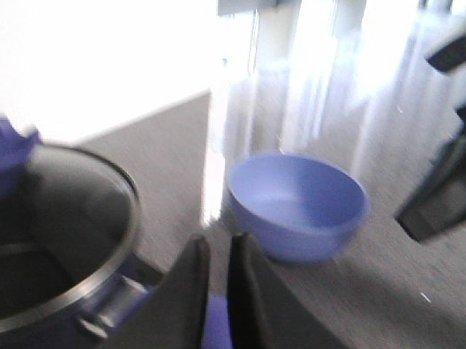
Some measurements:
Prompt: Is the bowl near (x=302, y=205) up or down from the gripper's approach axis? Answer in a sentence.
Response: In the tool frame, pointing straight at the bowl near (x=302, y=205) requires the gripper to move down.

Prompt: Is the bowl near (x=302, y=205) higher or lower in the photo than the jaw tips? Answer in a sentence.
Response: The bowl near (x=302, y=205) is higher in the photo.

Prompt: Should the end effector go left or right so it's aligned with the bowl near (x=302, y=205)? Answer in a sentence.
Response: With the gripper as reference, the bowl near (x=302, y=205) sits to the right.

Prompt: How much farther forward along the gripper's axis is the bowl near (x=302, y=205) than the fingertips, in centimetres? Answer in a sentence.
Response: The axial distance from the jaws to the bowl near (x=302, y=205) is 35.5 centimetres.

